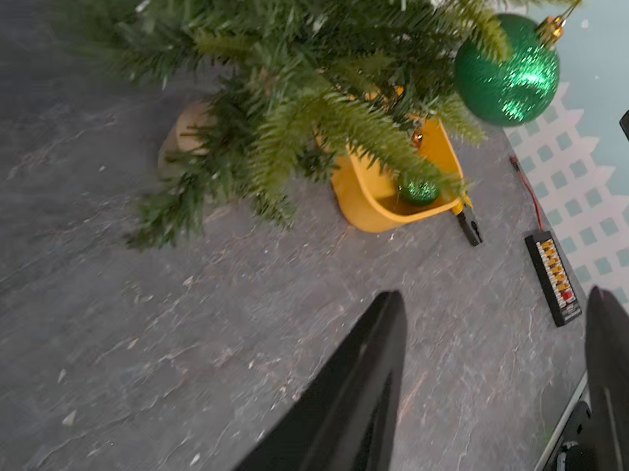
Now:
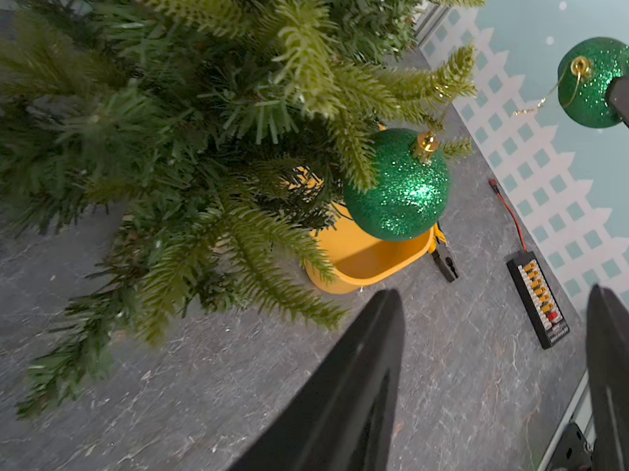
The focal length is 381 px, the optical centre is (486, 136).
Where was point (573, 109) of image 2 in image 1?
moved
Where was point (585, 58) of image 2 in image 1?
moved
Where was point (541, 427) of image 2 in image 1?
[553, 400]
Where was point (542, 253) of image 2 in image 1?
[557, 236]
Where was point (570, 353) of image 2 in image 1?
[580, 335]
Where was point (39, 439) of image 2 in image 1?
[85, 322]
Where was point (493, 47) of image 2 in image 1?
hidden
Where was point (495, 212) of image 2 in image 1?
[515, 188]
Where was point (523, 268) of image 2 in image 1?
[541, 245]
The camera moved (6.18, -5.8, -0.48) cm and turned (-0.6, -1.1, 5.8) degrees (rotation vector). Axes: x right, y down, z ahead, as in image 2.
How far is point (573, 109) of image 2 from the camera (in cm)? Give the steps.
Same point in image 1: it moved, so can't triangulate
Estimated depth: about 25.3 cm
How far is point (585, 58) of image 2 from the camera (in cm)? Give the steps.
Same point in image 1: it moved, so can't triangulate
Estimated depth: about 24.2 cm
